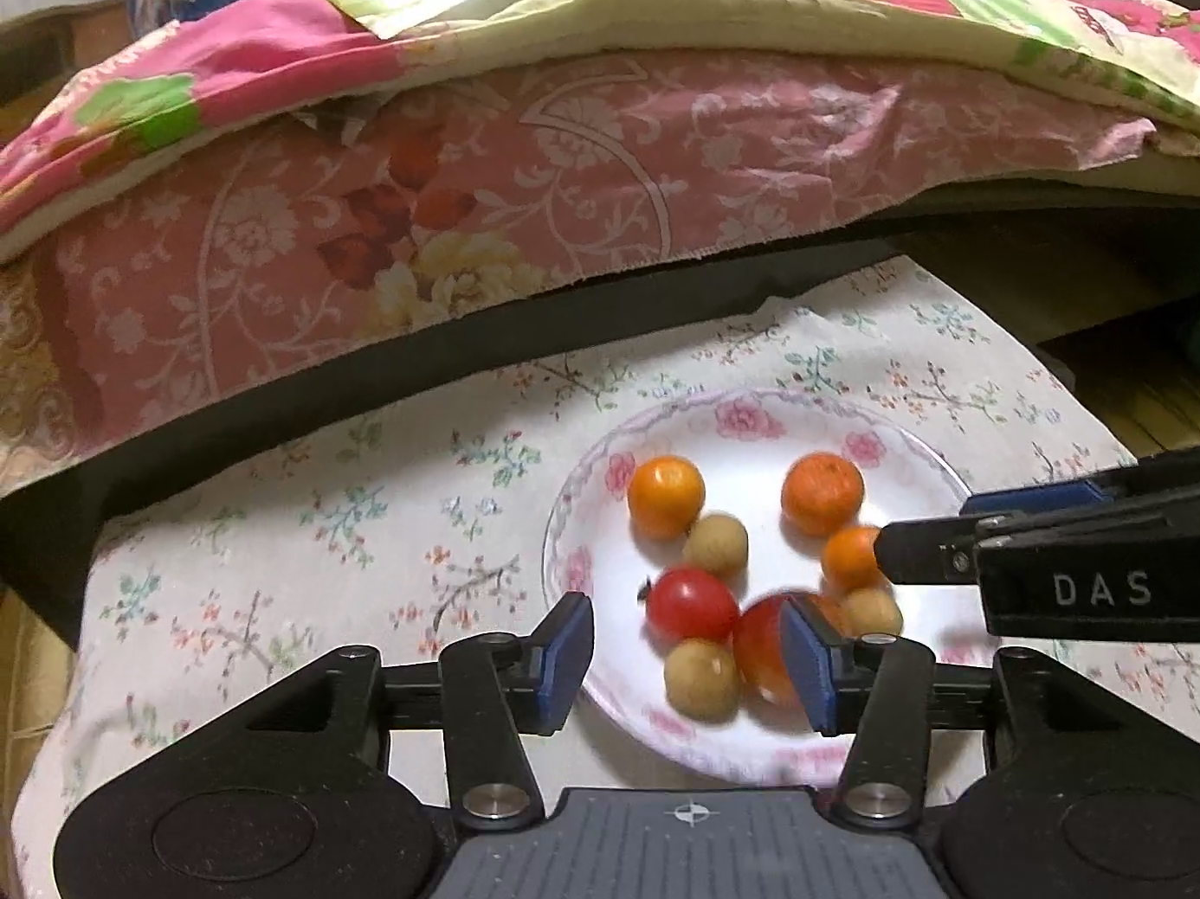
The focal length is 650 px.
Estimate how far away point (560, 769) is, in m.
0.211
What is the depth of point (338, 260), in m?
0.259
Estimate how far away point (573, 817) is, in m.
0.060
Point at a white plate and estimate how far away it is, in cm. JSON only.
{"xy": [744, 418], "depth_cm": 30.1}
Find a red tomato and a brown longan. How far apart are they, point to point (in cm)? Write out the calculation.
Red tomato: pixel (693, 606), depth ≈ 22.6 cm
Brown longan: pixel (700, 677), depth ≈ 21.0 cm
Gap across the image ≈ 2.2 cm
Depth gap = 22.6 - 21.0 = 1.6 cm
Total distance = sqrt(gap across the image^2 + depth gap^2) = sqrt(2.2^2 + 1.6^2) = 2.7 cm
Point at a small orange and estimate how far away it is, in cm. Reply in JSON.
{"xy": [664, 497], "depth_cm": 25.4}
